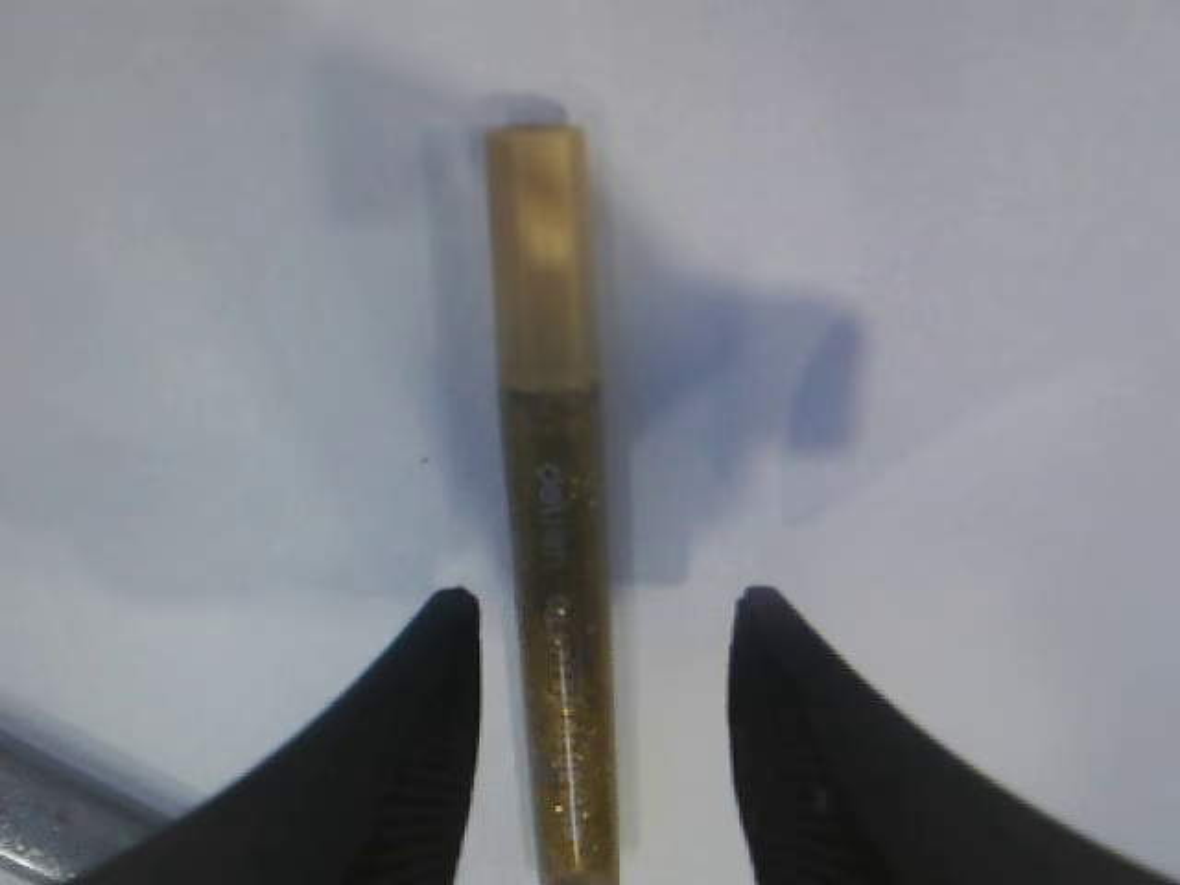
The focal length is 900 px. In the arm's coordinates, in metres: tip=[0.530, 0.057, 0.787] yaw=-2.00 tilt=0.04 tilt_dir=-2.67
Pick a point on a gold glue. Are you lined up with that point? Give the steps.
Gold glue: pixel (554, 500)
Going straight down, the gripper lands at: (605, 608)
Gap right in the image ~ -0.007 m
Gap up in the image ~ 0.018 m
Image right, in the arm's axes = (cos(yaw), sin(yaw)) = (cos(-2.00), sin(-2.00)) = (-0.416, -0.909)
Image up, in the arm's axes = (-sin(yaw), cos(yaw)) = (0.909, -0.416)
Move = gap right * image right + gap up * image up = -0.007 * (-0.416, -0.909) + 0.018 * (0.909, -0.416) = (0.019, -0.001) m
Goal = tip + move = (0.530, 0.057) + (0.019, -0.001) = (0.549, 0.056) m
Length of the move = sqrt(0.019**2 + (-0.001)**2) = 0.019 m
Lined up (within 0.02 m)? 0.019 < 0.02, so yes
